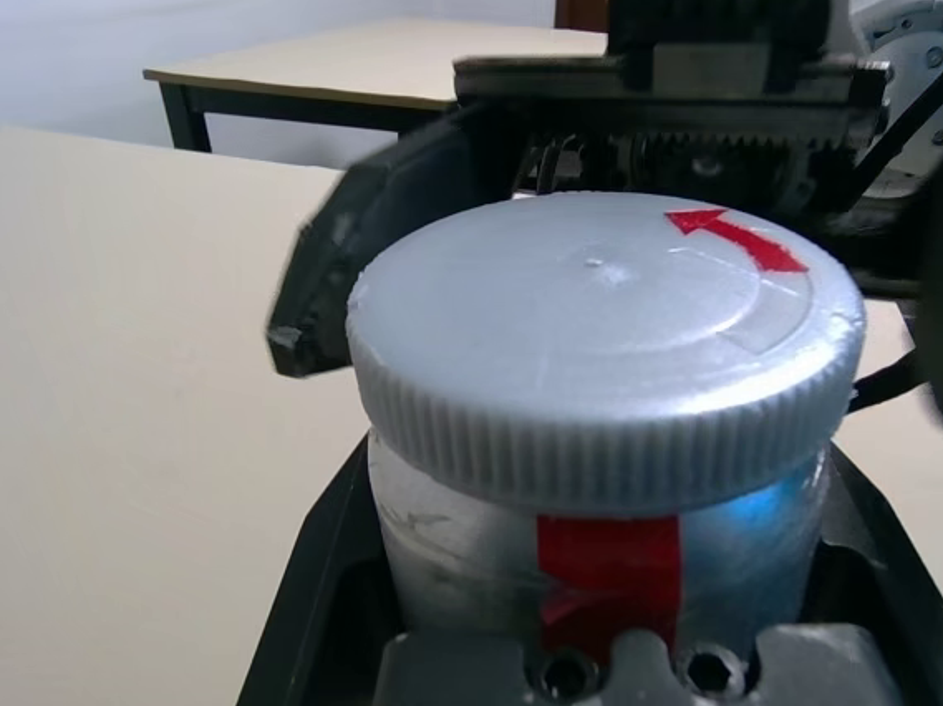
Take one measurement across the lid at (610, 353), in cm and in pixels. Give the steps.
Actual size ≈ 5.6 cm
Edge pixels: (352, 353), (859, 353)
Size in pixels = 859 − 352 = 507 px
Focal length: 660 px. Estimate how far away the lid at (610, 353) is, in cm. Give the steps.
Distance = focal length × actual size ÷ size in pixels = 660 × 5.6 ÷ 507 = 7.3 cm
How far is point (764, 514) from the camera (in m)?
0.073
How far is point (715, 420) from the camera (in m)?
0.063
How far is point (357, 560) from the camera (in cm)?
8.1
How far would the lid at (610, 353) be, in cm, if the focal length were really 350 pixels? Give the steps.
Distance = focal length × actual size ÷ size in pixels = 350 × 5.6 ÷ 507 = 3.9 cm
